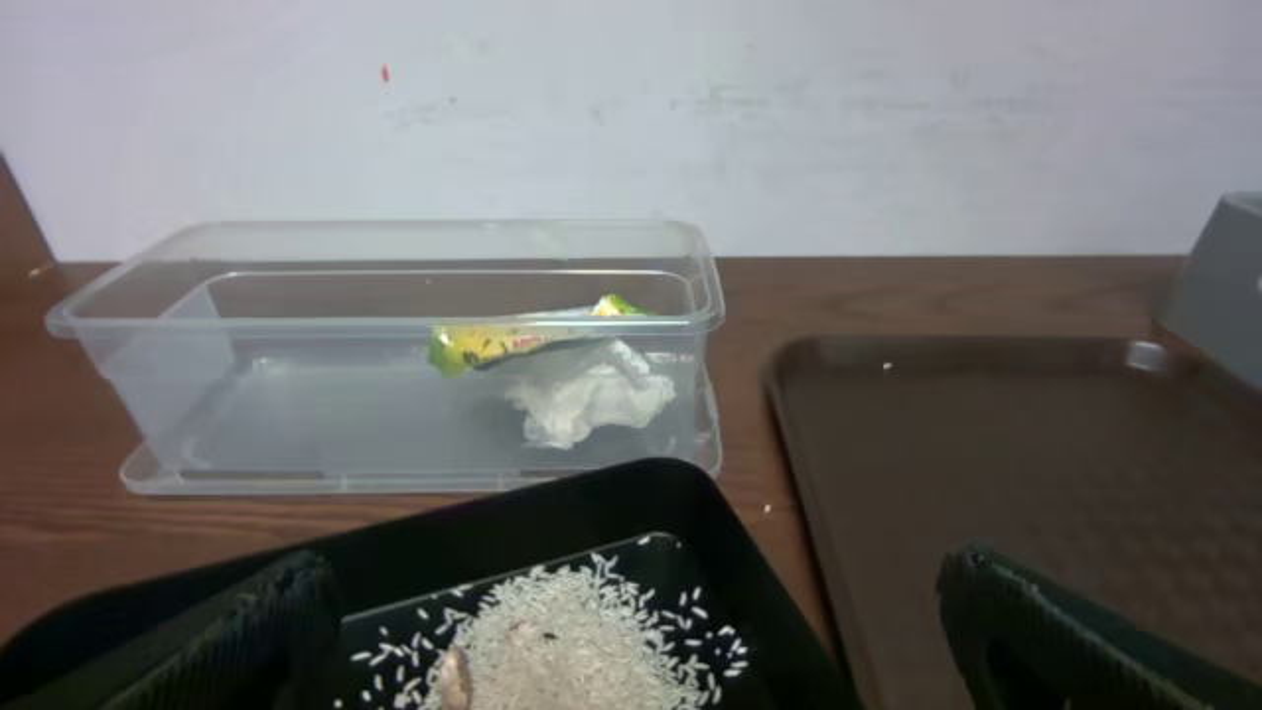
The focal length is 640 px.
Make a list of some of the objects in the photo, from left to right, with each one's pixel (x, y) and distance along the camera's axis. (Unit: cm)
- clear plastic container: [245, 357], 32.9 cm
- yellow green wrapper: [454, 350], 31.4 cm
- crumpled white tissue: [566, 393], 33.9 cm
- white rice pile: [574, 638], 26.3 cm
- black tray: [669, 525], 31.3 cm
- brown tray: [1126, 474], 35.0 cm

